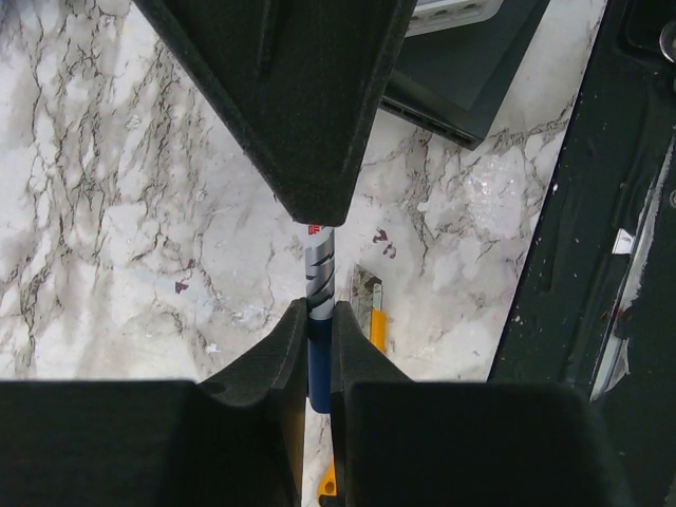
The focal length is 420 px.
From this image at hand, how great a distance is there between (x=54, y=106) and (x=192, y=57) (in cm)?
27.7

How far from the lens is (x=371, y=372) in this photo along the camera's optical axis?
0.084 meters

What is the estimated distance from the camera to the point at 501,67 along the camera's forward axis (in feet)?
0.770

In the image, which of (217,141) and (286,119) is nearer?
(286,119)

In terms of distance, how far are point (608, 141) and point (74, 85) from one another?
358 millimetres

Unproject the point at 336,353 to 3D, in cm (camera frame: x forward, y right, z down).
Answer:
(9.6, -0.1, 2.2)

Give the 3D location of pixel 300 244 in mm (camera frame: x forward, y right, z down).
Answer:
(272, -27, -9)

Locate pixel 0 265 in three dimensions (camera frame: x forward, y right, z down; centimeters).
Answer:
(28.0, -23.4, 0.5)

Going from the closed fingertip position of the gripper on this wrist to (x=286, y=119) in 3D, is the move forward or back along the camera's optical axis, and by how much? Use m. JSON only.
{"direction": "back", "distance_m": 0.066}

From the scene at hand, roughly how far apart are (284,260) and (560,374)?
0.192 metres

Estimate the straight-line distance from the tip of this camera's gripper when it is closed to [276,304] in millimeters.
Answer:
128

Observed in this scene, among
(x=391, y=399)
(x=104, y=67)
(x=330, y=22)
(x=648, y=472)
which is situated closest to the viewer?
(x=391, y=399)

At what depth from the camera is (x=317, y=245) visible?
0.131 meters

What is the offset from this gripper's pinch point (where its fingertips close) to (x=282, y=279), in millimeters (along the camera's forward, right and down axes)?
(123, -32, -5)

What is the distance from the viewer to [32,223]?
0.918 feet

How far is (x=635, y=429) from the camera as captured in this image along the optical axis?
0.258 meters

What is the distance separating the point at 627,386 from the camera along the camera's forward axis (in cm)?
25.8

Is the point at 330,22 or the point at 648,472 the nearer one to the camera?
the point at 330,22

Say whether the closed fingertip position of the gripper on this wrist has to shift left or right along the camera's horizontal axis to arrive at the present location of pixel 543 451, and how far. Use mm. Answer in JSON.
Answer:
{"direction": "right", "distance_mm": 22}

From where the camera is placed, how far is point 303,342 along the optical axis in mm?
108

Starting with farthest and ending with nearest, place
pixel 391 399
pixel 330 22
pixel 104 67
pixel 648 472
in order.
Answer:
1. pixel 104 67
2. pixel 648 472
3. pixel 330 22
4. pixel 391 399

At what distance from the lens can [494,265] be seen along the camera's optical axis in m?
0.266

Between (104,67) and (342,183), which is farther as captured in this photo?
(104,67)

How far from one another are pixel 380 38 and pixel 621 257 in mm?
255

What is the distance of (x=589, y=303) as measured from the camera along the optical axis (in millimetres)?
262

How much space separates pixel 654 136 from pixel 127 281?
0.357 meters

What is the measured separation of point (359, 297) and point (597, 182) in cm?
17.0
